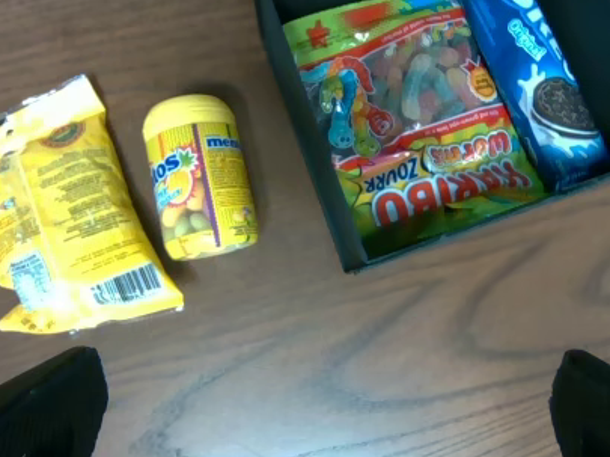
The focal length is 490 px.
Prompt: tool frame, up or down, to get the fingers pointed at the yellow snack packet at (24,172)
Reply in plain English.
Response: It's down.

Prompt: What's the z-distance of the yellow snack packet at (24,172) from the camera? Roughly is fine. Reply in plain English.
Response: Maybe 0.30 m.

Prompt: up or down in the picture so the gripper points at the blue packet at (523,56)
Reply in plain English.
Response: That's a move up.

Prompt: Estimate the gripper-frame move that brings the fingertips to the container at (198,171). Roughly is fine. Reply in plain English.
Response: Move 0.07 m to the left, 0.03 m down and 0.18 m forward.

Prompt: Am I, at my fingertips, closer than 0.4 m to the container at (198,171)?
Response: Yes

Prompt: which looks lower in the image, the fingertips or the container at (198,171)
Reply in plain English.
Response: The fingertips are lower in the image.

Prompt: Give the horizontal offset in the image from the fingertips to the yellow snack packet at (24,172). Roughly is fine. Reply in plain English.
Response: About 0.18 m to the left, I think.

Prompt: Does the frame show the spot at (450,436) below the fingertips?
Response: Yes.

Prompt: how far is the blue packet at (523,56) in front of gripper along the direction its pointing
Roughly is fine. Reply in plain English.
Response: 0.25 m more.

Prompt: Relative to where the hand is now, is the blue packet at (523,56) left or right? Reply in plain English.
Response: Hmm, right.

